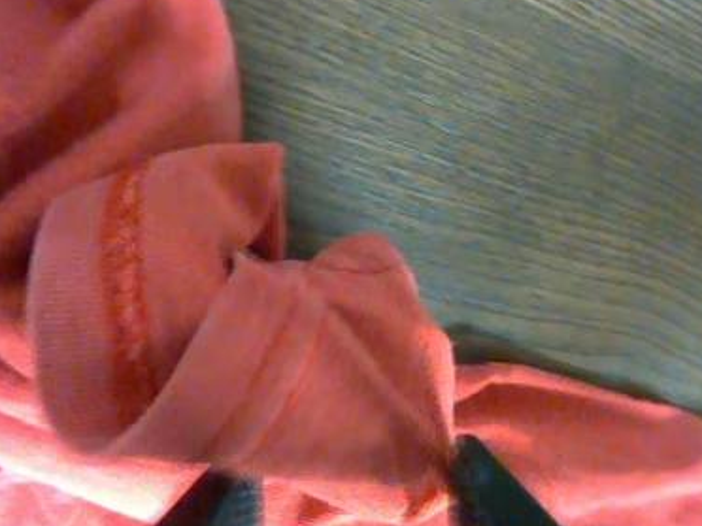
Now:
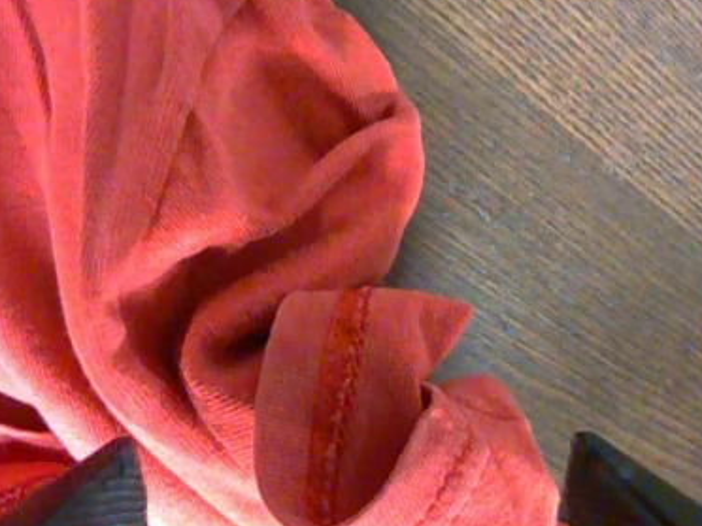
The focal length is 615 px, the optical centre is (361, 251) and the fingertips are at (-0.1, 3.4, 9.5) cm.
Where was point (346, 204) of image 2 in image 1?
[136, 73]
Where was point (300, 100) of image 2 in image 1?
out of view
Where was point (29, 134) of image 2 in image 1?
out of view
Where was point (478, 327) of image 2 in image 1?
[363, 184]
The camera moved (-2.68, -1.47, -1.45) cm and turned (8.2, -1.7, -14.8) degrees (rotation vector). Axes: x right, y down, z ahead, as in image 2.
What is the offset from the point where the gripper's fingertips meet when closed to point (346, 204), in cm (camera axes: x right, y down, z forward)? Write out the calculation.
Match in image 1: (136, 73)
Lens distortion: small
With the camera's turn undone = (136, 73) rotated by (-8.2, 1.7, 14.8) degrees = (203, 119)
Disparity in x = 203 − 346 = -143 px
Pixels from centre = 203 − 361 = -158 px
Depth = (focal length × move right − pixels from centre × move ahead) / disparity = (615 × (-2.68) − (-158) × (-1.45)) / (-143) = (-1648.2 − 229.1) / (-143) = -1877.3 / (-143) = 13.1 cm
Right of the camera = (x − centre x) × depth / focal length = (346 − 361) × 13.1 / 615 = -0.3 cm
Down from the camera = (y − centre y) × depth / focal length = (204 − 251) × 13.1 / 615 = -1.0 cm
From the fingertips = (right, down, depth) − fingertips = (-0.3, -1.0, 13.1) − (-0.1, 3.4, 9.5) = (-0.2, -4.4, 3.6) cm
If I closed now, would that point be between the fingertips? no
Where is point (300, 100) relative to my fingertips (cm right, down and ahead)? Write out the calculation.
Match in image 1: out of view, so can't triangulate
Depth by eye ≈ 12.3 cm
Right of the camera = (x − centre x) × depth / focal length = (300 − 361) × 12.3 / 615 = -1.2 cm
Down from the camera = (y − centre y) × depth / focal length = (100 − 251) × 12.3 / 615 = -3.0 cm
From the fingertips = (right, down, depth) − fingertips = (-1.2, -3.0, 12.3) − (-0.1, 3.4, 9.5) = (-1.1, -6.4, 2.8) cm
If I closed now, would that point be between the fingertips? no
